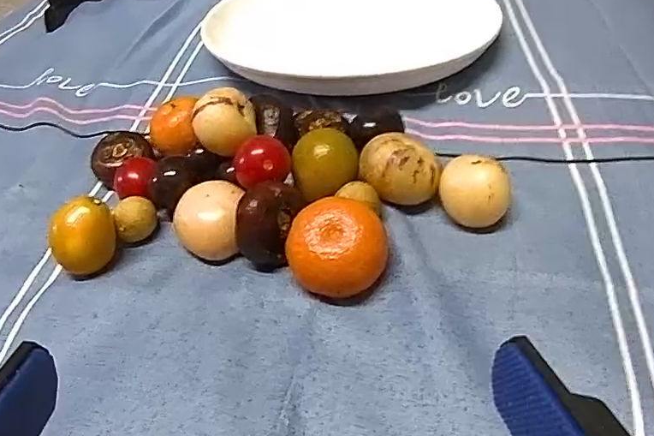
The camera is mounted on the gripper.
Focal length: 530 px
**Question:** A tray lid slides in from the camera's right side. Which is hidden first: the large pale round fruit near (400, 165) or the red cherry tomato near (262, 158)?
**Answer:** the large pale round fruit

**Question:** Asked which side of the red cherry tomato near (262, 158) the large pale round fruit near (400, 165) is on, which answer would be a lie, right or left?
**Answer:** left

